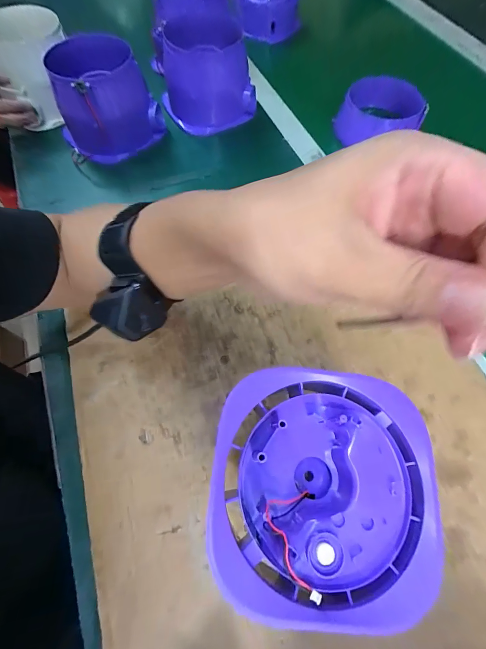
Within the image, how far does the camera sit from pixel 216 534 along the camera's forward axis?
17.9 cm

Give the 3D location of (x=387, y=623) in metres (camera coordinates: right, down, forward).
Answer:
(0.078, 0.160, 0.164)

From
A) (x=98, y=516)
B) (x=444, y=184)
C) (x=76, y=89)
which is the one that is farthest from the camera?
(x=76, y=89)

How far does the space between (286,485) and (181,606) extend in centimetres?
12.8

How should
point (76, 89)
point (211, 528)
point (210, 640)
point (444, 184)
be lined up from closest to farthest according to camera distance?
point (444, 184) < point (211, 528) < point (210, 640) < point (76, 89)

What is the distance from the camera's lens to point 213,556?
174 mm

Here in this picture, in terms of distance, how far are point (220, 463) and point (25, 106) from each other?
22.64 inches

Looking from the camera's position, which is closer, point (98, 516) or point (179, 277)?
point (179, 277)

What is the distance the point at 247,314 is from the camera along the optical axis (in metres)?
0.339

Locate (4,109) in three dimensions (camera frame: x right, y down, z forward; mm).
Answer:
(-347, -313, 445)

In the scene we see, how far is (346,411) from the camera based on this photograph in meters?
0.208

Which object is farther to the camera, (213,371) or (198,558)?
(213,371)

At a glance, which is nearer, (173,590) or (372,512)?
(372,512)

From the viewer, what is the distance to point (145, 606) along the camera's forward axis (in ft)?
0.761

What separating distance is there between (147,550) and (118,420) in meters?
0.109

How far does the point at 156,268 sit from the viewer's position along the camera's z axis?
0.649 feet

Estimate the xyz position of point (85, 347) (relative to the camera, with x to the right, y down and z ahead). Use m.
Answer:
(-0.166, 0.024, 0.322)

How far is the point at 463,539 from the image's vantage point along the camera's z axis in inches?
9.91

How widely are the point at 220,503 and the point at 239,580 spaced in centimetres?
3.9

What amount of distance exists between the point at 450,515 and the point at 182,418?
0.246 meters

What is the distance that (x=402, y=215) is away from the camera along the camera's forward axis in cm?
11.4

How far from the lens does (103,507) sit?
257mm

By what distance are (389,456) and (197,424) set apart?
0.537ft
